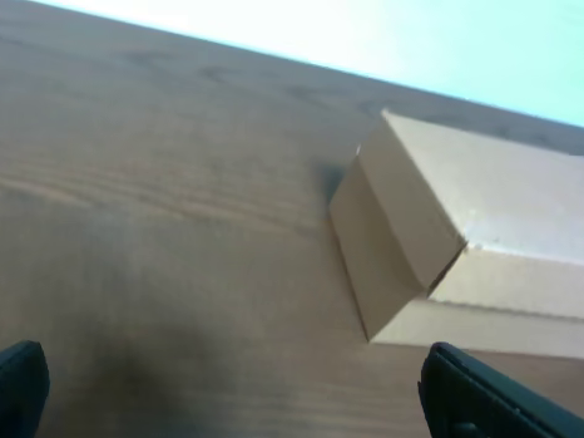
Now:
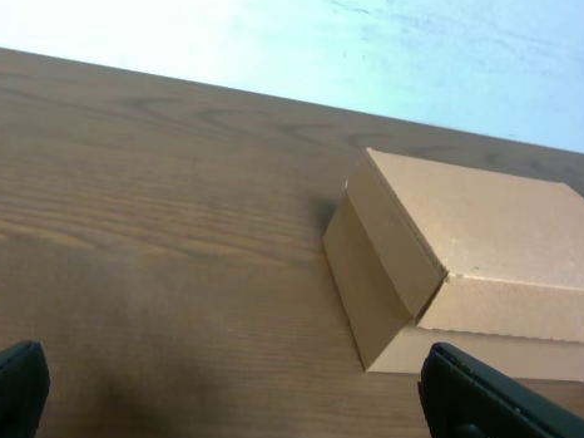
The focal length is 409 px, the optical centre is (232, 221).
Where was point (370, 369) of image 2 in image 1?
[374, 340]
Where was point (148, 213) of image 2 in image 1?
[149, 173]
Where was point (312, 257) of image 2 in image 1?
[318, 225]
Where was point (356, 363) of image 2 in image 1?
[360, 333]
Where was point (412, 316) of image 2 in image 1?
[424, 288]
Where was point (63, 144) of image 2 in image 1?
[60, 98]
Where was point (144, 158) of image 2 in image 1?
[145, 116]
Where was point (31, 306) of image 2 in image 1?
[26, 265]
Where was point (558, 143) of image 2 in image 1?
[572, 119]
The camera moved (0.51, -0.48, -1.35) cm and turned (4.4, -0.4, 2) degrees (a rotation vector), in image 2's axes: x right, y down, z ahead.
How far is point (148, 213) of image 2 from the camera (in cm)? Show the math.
Match in image 1: (149, 173)
Lens distortion: small
Without the rotation = (149, 173) rotated by (-4.4, 0.4, -2) degrees = (151, 208)
Shift in y = 208 - 213 = -5 px, too small to triangulate
Depth by eye ~ 35.3 cm
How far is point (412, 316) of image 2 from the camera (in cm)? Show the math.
Match in image 1: (424, 288)
Lens distortion: small
Without the rotation = (424, 288) rotated by (-4.4, 0.4, -2) degrees = (433, 314)
Shift in x = 433 - 412 = 21 px
Pixels from centre = 433 - 232 = 201 px
Depth = (focal length * move right - pixels from centre * move ahead) / shift = (409 * 0.51 - 201 * (-1.35)) / 21 = (208.59 - (-271.35)) / 21 = 479.94 / 21 = 22.9 cm
